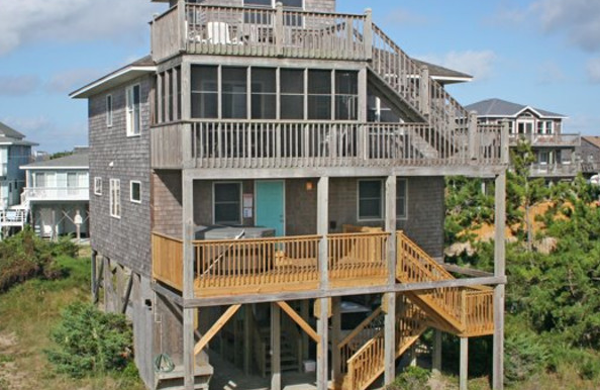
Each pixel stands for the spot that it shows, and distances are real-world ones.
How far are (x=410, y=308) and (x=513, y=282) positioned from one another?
5.78 m

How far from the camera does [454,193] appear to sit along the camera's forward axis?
31807mm

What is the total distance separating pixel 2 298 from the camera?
31.5 metres

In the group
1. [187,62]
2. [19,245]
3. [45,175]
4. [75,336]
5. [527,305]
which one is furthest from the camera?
[45,175]

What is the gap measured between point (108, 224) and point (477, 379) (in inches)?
503

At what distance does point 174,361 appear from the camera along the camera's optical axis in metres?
21.3

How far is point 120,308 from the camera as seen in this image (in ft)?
84.1

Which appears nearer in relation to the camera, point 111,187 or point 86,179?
point 111,187

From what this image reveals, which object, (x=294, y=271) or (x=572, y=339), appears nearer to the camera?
(x=294, y=271)

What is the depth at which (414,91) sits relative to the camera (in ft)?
70.6

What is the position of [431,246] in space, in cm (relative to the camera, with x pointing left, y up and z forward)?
(-396, -153, 2407)

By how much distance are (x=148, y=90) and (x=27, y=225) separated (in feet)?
102

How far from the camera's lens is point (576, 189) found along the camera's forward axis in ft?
90.1

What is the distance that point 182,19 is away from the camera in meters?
18.5

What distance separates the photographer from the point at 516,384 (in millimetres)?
22388

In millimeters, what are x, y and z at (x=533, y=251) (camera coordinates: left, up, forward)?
(-8227, -1970, 28389)

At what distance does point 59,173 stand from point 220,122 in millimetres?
38130

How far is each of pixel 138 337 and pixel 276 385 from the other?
13.1 ft

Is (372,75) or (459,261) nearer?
(372,75)

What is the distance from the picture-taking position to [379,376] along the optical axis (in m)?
22.8

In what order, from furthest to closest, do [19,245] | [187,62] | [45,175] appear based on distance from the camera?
[45,175]
[19,245]
[187,62]

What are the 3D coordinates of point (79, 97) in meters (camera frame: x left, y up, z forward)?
(8.02, 3.54, 28.31)

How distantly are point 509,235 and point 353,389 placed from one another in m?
13.1
